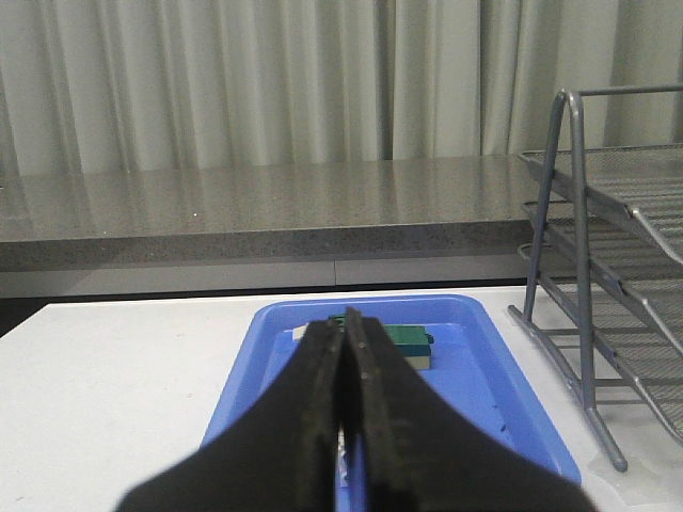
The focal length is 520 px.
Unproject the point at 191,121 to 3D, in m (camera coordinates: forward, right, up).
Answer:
(1.259, -0.362, 0.267)

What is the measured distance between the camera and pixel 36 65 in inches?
49.41

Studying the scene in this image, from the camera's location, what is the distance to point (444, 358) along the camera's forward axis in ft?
1.788

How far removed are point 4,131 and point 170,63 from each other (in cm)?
44.1

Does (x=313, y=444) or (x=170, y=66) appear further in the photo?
(x=170, y=66)

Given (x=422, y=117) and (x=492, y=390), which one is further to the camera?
(x=422, y=117)

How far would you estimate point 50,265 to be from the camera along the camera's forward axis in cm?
74.7

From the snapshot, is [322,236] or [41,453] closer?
[41,453]

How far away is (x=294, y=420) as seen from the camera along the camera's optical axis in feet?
0.245

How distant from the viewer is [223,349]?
0.601m

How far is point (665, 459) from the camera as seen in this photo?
0.396 m

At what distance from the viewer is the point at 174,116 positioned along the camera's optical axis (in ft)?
4.226

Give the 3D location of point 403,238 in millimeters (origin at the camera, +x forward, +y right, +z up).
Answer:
(719, 85, -8)

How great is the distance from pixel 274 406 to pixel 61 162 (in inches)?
56.87

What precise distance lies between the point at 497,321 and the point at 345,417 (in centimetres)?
55.9

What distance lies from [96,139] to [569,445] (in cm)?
124.3

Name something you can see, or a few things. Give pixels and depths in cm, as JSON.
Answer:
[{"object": "blue tray", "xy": [502, 368], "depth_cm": 47.4}]

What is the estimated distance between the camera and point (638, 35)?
1.191m
